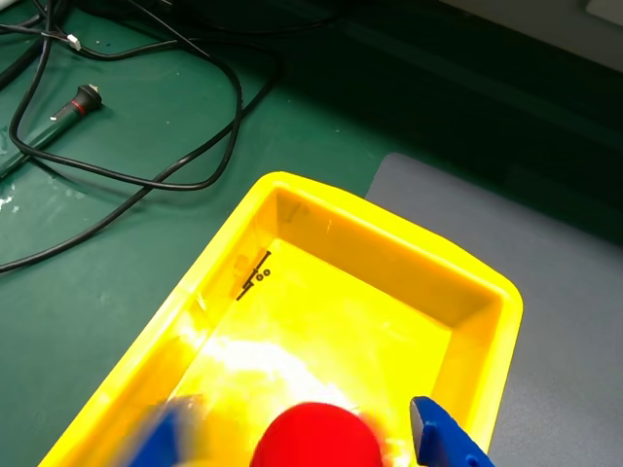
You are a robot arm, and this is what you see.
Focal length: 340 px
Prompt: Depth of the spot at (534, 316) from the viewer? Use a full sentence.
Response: The spot at (534, 316) sits 8.9 in from the camera.

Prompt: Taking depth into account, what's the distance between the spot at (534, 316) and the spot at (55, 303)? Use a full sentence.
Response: A straight line from the spot at (534, 316) to the spot at (55, 303) would be 12.2 in long.

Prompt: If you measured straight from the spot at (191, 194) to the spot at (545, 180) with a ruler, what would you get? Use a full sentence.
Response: The direct distance between the spot at (191, 194) and the spot at (545, 180) works out to 11.4 in.

